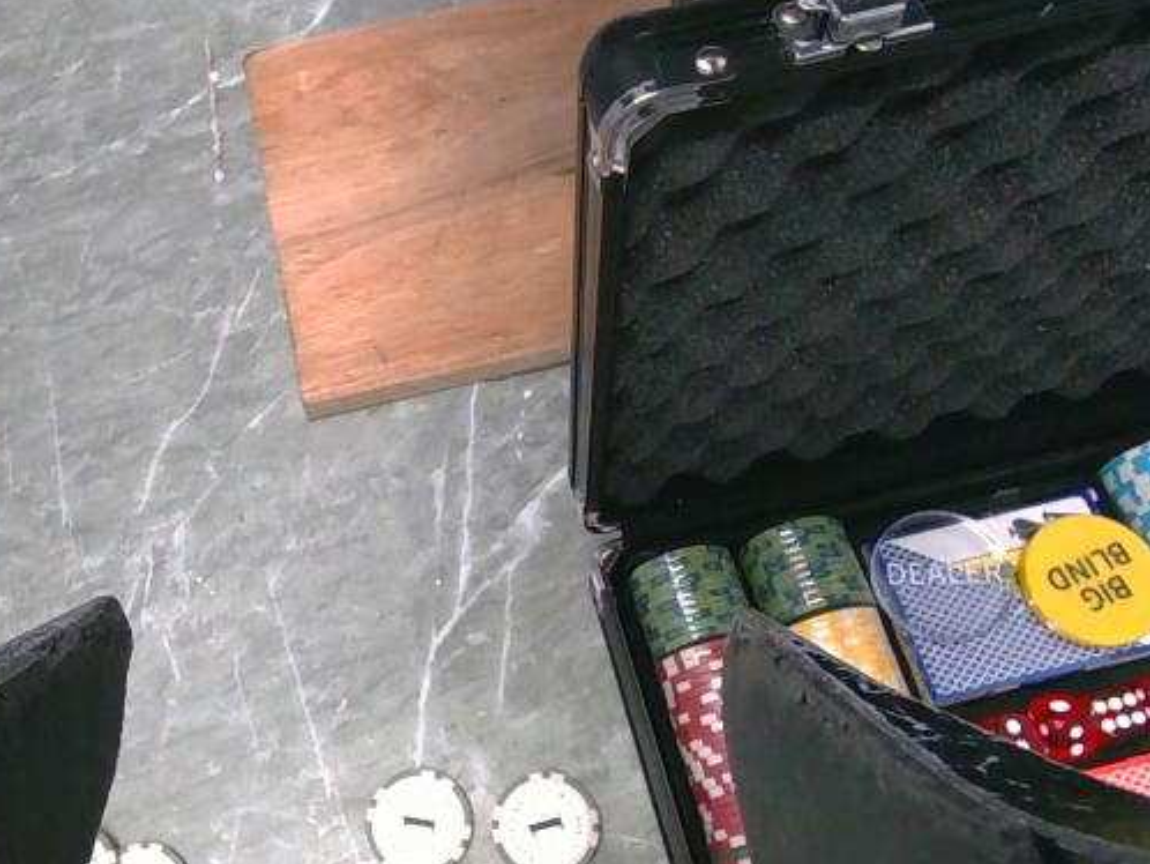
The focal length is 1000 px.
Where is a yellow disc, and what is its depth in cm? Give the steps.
Pixel: (1091, 569)
Opposite edges: (1093, 516), (1093, 645)
Size in pixels = 645 - 516 = 129 px
True size ≈ 4.9 cm
Distance from the camera = focal length × true size / size in pixels = 1000 × 4.9 / 129 = 38.0 cm
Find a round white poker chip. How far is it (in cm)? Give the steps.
Pixel: (416, 812)
Opposite edges: (372, 848), (467, 801)
Size in pixels = √((467 - 372)² + (848 - 801)²) = 106 px
True size ≈ 4.0 cm
Distance from the camera = focal length × true size / size in pixels = 1000 × 4.0 / 106 = 37.7 cm
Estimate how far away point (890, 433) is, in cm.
37.4
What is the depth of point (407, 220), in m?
0.475
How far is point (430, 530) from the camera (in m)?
0.425
